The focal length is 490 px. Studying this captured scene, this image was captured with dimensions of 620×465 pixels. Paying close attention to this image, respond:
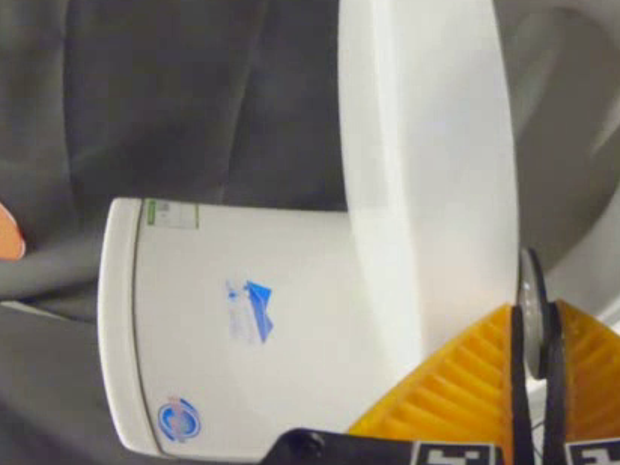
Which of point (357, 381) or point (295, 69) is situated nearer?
point (357, 381)

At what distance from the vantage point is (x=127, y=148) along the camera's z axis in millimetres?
1098

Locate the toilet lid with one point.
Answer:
(425, 110)

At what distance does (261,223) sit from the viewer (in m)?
0.647

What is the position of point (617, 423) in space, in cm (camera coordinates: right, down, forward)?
(5.3, 4.9, 7.7)

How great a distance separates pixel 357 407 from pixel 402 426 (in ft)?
1.424

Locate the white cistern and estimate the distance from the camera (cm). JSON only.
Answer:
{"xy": [223, 328], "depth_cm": 52.8}

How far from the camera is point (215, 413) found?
0.456 meters

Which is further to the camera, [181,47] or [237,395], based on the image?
[181,47]

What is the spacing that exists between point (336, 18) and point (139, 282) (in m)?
0.736

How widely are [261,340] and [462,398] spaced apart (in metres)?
0.447

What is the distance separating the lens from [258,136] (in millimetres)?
1151

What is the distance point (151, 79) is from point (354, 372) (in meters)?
0.796

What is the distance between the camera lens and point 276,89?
105.5cm

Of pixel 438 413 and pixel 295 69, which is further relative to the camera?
pixel 295 69

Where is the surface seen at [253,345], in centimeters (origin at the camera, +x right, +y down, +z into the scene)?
(-7.3, 14.2, 52.3)

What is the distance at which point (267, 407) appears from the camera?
0.477 meters

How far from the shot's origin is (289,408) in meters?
0.482

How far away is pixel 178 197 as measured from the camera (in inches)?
49.23
